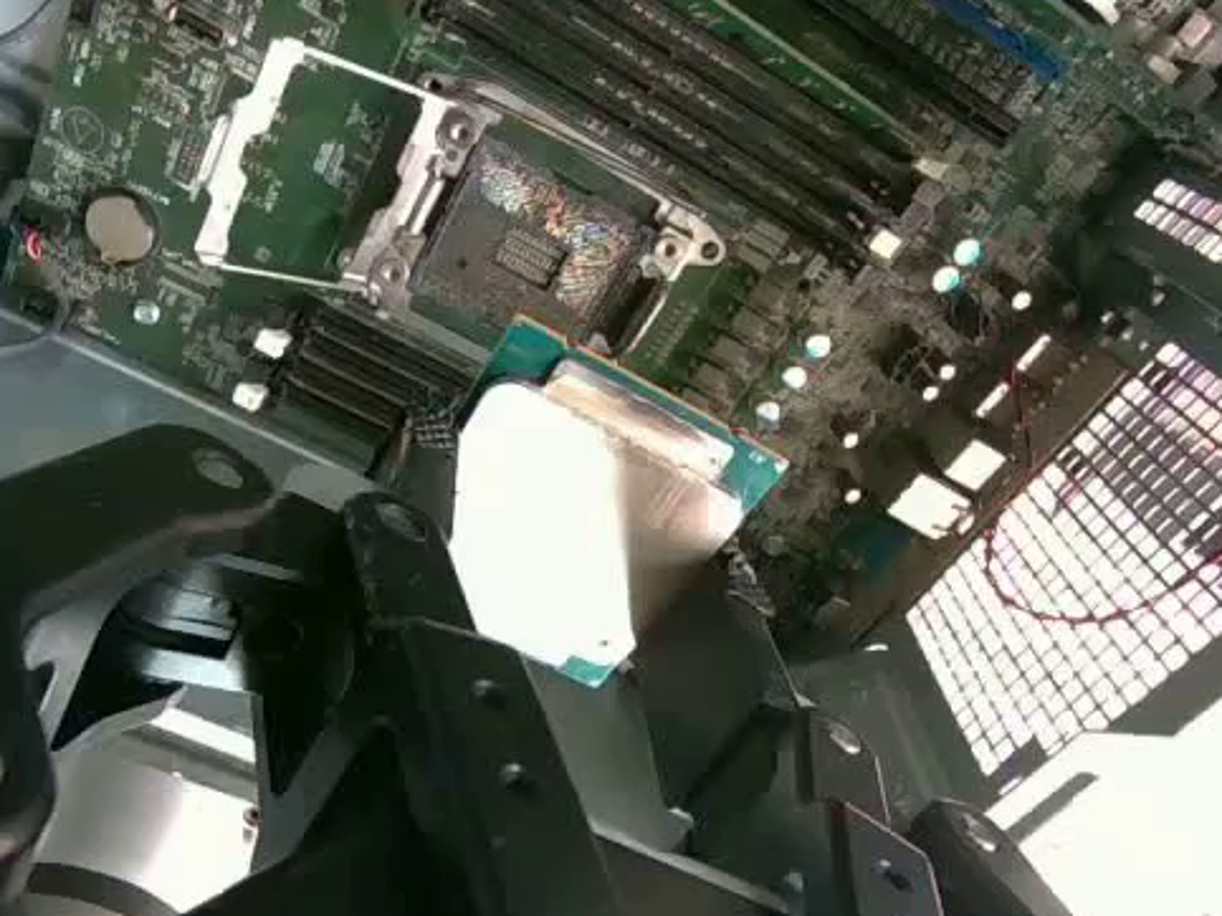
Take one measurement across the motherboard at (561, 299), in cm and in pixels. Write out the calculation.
Actual size ≈ 32.9 cm
Opposite edges: (18, 299), (1076, 299)
Size in pixels = 1076 − 18 = 1058 px
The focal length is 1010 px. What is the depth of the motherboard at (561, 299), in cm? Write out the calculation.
Distance from the camera = focal length × actual size / size in pixels = 1010 × 32.9 / 1058 = 31.4 cm
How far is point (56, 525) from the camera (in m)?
0.084
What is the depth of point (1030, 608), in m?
0.286
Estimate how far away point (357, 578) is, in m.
0.102
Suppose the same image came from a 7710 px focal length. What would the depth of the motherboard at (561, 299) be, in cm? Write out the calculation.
Distance from the camera = focal length × actual size / size in pixels = 7710 × 32.9 / 1058 = 239.8 cm
